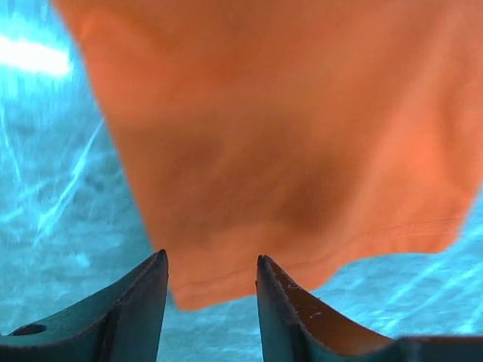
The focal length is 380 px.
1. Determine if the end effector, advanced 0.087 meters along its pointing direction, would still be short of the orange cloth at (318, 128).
no
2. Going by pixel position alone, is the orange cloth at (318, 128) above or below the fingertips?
above
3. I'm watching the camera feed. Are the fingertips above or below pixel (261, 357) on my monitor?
above
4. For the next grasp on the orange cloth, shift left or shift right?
right
